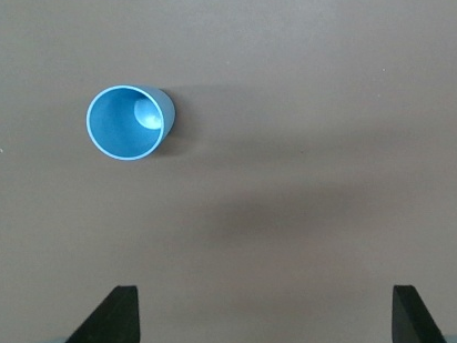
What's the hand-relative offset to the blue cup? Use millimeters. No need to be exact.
192 to the left; 49 up; 365 forward
